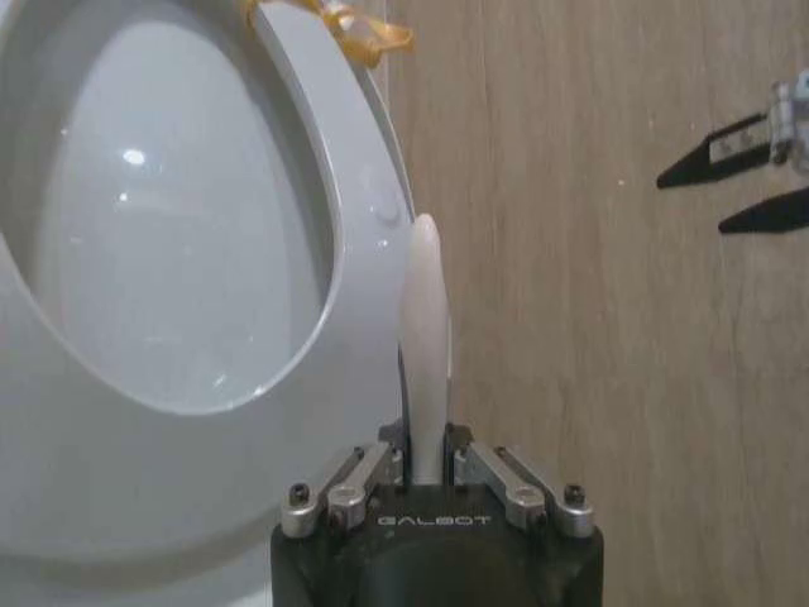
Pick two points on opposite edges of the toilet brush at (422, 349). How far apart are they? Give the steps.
Real size ≈ 2.0 cm
Endpoints: (401, 349), (449, 349)
Apparent size = 449 − 401 = 48 px
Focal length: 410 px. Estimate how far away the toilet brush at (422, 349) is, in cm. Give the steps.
Distance = focal length × real size / apparent size = 410 × 2.0 / 48 = 17.1 cm
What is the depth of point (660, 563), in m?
0.48
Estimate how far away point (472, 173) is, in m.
0.74
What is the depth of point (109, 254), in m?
0.29
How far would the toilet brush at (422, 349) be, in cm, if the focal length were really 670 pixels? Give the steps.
Distance = focal length × real size / apparent size = 670 × 2.0 / 48 = 27.9 cm
